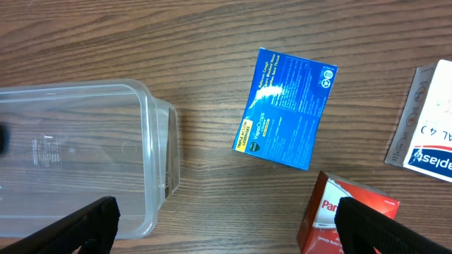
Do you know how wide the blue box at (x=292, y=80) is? about 3.0 inches
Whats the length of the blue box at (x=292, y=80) about 4.3 inches
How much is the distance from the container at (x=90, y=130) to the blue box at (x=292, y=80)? about 10.3 inches
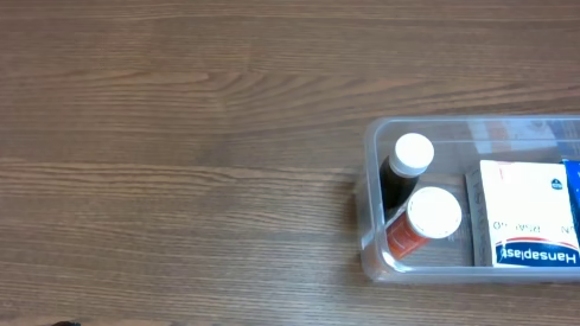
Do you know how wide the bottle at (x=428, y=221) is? about 1.2 inches
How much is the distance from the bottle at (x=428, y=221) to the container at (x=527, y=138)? about 7.0 inches
